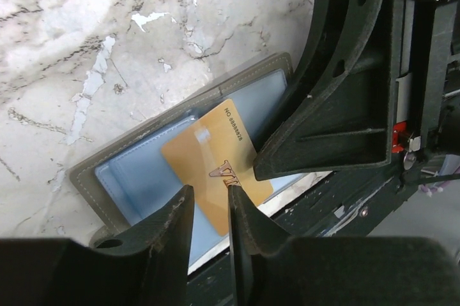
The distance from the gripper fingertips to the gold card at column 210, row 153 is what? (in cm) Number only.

3.6

